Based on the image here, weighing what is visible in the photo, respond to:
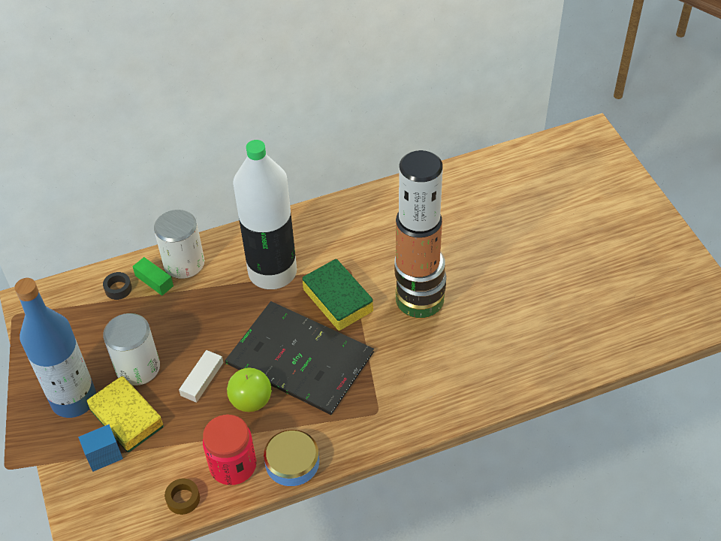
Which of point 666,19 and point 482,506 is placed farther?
point 666,19

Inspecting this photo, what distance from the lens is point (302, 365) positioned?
1806 mm

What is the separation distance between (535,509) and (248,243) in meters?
1.081

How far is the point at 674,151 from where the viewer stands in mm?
3223

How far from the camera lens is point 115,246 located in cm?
227.3

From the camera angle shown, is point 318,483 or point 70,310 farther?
point 70,310

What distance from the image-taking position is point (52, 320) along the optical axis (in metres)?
1.611

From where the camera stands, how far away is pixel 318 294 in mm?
1867

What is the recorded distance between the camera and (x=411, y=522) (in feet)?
8.201

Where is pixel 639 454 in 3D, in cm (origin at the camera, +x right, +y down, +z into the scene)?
(66.8, 44.0, 259.7)

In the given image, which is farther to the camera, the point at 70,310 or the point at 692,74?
the point at 692,74

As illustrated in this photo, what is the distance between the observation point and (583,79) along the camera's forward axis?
343.0 centimetres

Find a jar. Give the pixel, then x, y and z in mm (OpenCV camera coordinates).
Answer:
(229,449), at (-194, 266, 1609)

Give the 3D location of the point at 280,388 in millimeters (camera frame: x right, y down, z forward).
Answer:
(-132, 195, 1784)

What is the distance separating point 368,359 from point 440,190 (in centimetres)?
33.3

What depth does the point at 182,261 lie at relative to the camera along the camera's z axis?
1897 millimetres

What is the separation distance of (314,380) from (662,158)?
1792mm

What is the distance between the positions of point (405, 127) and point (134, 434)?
3.135 ft
